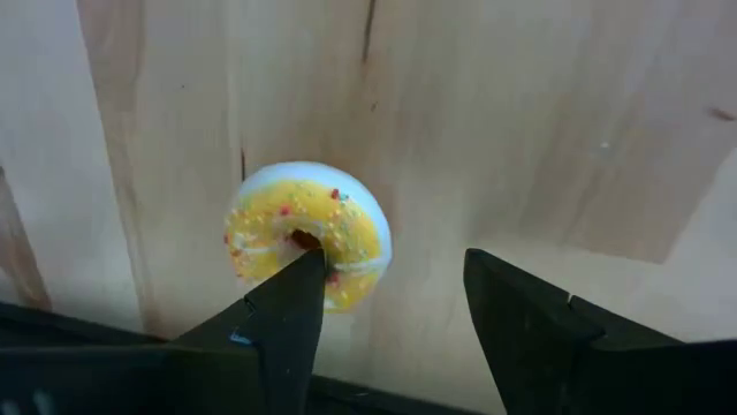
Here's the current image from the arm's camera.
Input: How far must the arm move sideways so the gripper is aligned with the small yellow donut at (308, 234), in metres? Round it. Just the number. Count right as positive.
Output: -0.03
